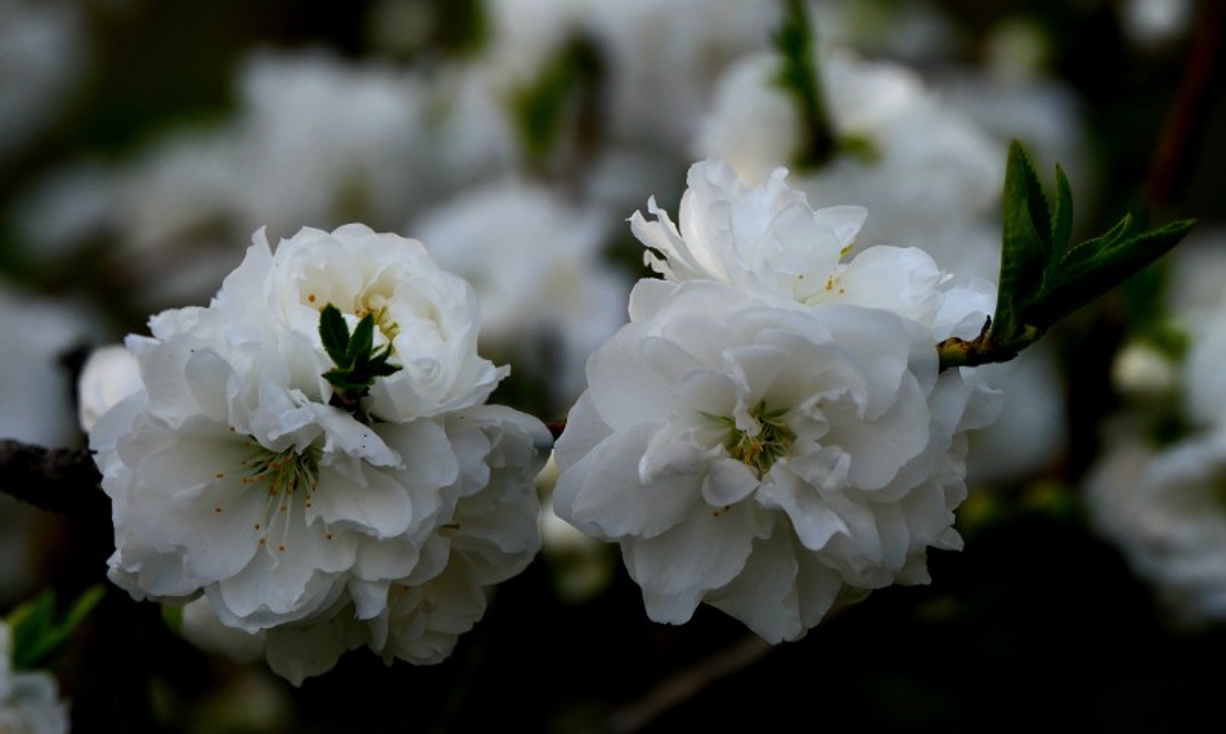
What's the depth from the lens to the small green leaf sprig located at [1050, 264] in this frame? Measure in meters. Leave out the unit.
0.21

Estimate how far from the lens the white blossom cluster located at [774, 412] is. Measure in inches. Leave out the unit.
8

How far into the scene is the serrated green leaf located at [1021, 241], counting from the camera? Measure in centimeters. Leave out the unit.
21

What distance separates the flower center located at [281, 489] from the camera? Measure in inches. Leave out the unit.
9

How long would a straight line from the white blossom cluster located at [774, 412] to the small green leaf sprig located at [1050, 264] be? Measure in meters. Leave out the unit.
0.03

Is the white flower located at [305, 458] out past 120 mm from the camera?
Yes

